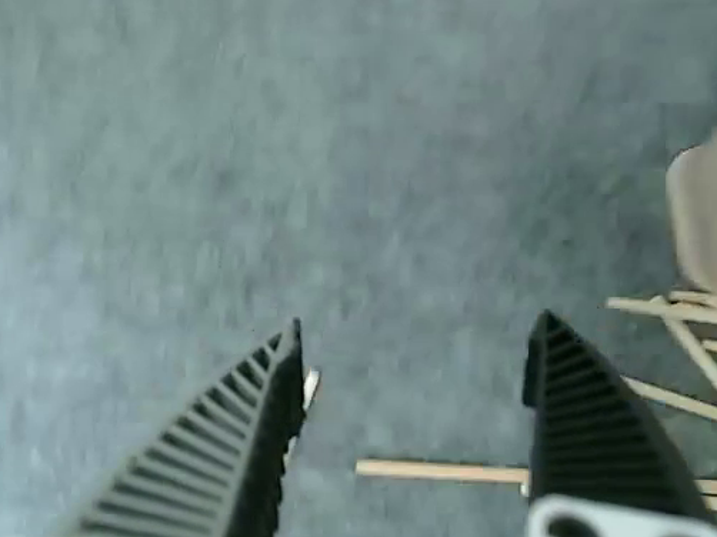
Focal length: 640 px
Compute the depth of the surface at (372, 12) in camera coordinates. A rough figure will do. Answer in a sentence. The camera is 352 mm from the surface at (372, 12).
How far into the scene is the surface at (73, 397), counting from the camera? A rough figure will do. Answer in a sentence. I'd estimate 331 mm.
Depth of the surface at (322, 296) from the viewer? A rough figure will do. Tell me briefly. 324 mm.
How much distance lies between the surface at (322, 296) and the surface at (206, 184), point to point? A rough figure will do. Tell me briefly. Around 89 mm, point to point.
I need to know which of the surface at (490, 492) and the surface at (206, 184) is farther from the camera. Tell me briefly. The surface at (206, 184), by depth.
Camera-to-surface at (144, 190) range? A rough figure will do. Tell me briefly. Estimated at 350 mm.
